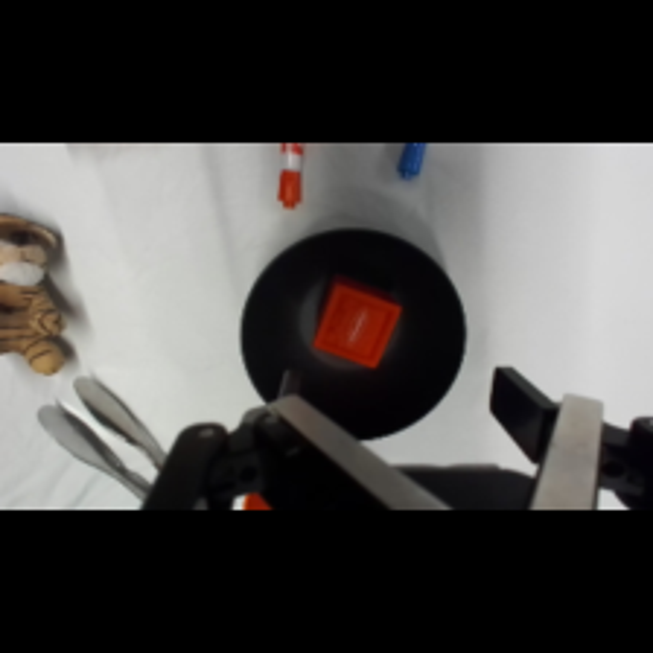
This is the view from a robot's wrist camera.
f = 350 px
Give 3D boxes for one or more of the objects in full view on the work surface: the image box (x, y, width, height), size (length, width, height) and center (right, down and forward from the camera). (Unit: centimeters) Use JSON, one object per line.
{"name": "orange plastic object", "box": [280, 169, 23, 41], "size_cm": [2.9, 1.7, 1.6], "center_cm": [-2.8, -11.5, 29.7]}
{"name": "silver butter knife", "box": [76, 379, 90, 90], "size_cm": [11.7, 1.9, 2.8], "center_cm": [-20.4, 9.9, 35.6]}
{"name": "silver butter knife", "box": [38, 405, 114, 96], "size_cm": [13.7, 1.8, 2.8], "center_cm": [-23.7, 13.3, 36.6]}

